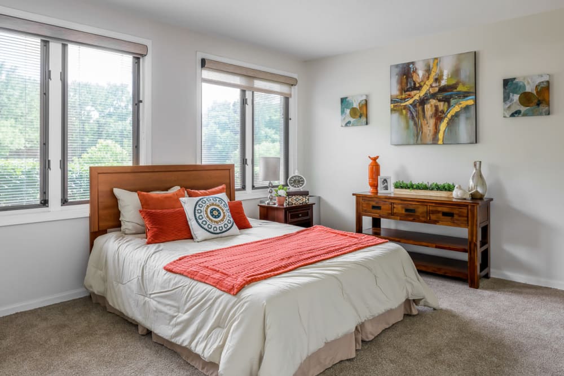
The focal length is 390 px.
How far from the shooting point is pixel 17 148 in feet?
10.1

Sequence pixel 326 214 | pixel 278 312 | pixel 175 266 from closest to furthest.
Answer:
pixel 278 312, pixel 175 266, pixel 326 214

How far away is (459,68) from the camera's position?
4.09 meters

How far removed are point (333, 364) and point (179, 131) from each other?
275cm

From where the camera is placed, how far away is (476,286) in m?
3.64

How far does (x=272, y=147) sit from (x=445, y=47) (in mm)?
2341

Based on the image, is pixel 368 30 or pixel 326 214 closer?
pixel 368 30

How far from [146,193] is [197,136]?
40.1 inches

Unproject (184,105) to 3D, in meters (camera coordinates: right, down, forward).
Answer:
(-1.02, -0.86, 4.07)

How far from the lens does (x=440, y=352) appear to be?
8.02 feet

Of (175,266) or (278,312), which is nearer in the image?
(278,312)

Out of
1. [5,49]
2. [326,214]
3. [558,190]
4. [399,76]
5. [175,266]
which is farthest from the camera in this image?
[326,214]

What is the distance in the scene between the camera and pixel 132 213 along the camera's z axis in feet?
11.0

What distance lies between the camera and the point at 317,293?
84.7 inches

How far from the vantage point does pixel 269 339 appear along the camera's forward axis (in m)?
1.87

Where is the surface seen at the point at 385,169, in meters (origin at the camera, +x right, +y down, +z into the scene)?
(1.26, -0.22, 4.73)

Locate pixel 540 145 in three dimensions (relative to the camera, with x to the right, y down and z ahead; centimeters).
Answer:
(244, -40, 368)

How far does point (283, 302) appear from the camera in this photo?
198 centimetres

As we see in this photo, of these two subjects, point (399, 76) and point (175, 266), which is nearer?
point (175, 266)

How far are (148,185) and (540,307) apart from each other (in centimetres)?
358

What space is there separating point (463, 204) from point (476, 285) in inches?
30.2

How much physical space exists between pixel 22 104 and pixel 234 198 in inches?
85.7

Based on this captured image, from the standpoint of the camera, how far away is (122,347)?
2510mm
